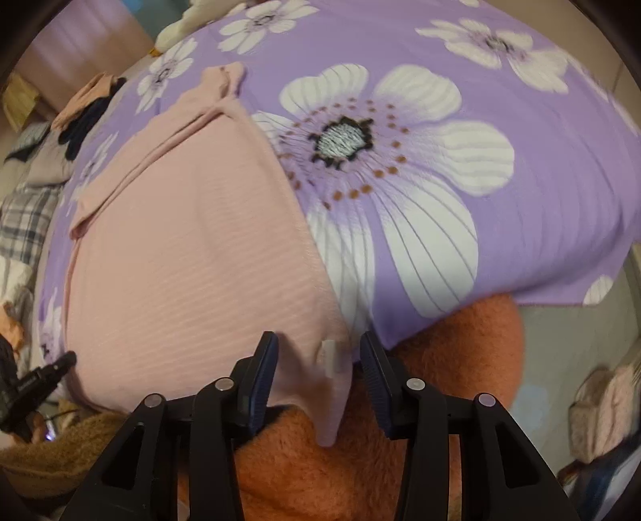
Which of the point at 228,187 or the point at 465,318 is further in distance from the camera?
the point at 228,187

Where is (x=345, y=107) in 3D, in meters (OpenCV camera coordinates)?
(0.020, -0.132, 0.161)

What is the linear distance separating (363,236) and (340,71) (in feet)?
0.633

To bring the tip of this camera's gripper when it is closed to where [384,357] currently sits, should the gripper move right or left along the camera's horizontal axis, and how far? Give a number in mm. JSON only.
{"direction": "right", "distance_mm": 24}

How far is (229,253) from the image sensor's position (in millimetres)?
142

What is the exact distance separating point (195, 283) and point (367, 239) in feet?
0.357

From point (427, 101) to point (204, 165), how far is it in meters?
0.191

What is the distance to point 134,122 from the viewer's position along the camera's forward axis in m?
0.373

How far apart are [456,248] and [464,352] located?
65 mm

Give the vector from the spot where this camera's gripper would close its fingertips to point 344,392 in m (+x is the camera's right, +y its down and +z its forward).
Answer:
(0.013, 0.031, 0.001)

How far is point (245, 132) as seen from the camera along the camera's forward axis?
179 millimetres

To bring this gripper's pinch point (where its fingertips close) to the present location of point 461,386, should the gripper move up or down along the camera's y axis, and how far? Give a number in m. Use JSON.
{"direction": "down", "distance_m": 0.031}

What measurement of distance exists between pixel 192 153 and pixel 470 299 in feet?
0.858

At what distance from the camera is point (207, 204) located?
0.163m

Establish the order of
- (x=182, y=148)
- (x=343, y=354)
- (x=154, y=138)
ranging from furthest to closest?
(x=154, y=138), (x=182, y=148), (x=343, y=354)

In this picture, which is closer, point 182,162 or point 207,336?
point 207,336

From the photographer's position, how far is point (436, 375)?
0.130m

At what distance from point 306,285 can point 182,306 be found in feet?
0.280

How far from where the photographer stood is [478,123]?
0.126 meters

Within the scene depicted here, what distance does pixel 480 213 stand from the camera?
0.116m

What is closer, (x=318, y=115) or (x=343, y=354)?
(x=343, y=354)

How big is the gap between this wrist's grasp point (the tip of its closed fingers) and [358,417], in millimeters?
58

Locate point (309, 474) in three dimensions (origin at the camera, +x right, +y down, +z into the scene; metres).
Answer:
(-0.007, 0.142, 0.135)

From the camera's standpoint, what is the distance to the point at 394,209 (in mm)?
126

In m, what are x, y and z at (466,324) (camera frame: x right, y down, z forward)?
(0.094, 0.031, 0.137)

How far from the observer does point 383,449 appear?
0.121 m

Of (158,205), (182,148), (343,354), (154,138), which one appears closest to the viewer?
(343,354)
